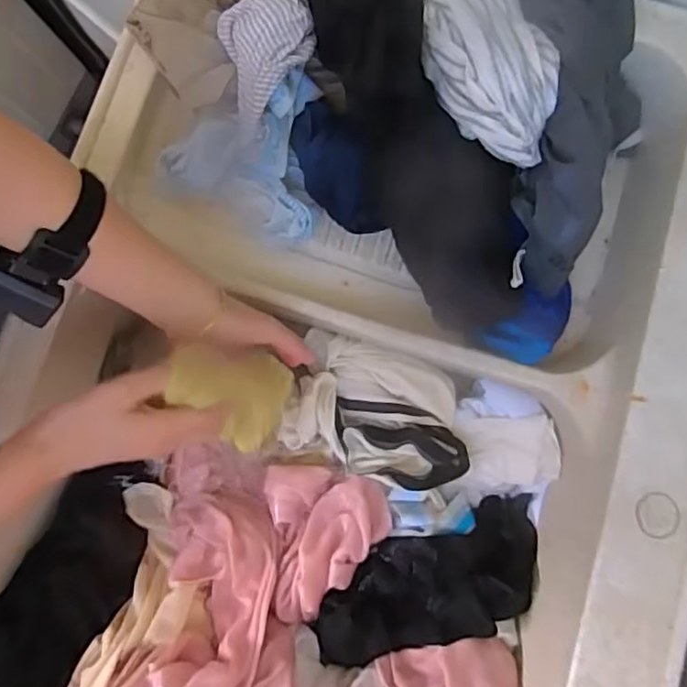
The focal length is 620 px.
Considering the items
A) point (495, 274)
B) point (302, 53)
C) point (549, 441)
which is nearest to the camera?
point (302, 53)

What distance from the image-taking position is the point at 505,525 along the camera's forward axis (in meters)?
0.637

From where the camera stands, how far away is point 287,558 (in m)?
0.641

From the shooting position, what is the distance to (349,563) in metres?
0.635

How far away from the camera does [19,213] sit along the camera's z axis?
0.383 meters

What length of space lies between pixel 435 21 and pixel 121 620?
58.6 centimetres

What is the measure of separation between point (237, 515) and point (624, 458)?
14.33 inches

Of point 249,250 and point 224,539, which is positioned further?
point 224,539

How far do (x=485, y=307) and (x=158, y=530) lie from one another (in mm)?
390

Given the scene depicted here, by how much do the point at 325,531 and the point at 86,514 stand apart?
231 mm

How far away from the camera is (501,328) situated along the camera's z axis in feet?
1.942

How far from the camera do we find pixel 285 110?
511 millimetres

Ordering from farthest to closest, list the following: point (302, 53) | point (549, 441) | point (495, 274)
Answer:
point (549, 441), point (495, 274), point (302, 53)

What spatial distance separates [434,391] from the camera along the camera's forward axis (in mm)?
632

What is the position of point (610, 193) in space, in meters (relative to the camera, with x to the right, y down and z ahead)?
(0.283, -0.163, 0.631)

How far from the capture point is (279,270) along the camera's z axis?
1.914 feet

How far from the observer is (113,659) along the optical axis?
0.593 metres

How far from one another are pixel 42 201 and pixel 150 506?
376 mm

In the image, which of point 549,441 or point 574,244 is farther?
point 549,441

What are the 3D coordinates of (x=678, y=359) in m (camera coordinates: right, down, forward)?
(0.279, 0.008, 0.515)

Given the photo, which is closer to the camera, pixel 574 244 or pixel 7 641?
pixel 574 244

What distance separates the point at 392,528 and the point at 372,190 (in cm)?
33.4

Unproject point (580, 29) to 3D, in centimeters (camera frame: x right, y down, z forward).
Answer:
(22.5, -29.9, 54.2)
